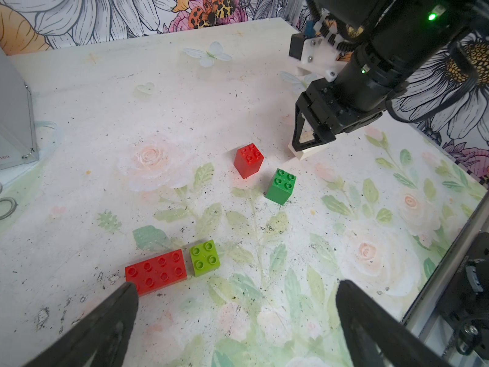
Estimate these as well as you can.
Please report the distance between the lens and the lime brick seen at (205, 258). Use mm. 247 mm or so.
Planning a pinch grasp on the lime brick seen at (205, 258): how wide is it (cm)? Something like 3.0 cm.
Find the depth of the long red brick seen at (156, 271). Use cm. Close to 23.2 cm.
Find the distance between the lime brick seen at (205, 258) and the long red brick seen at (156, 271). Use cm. I'd say 5.6 cm.
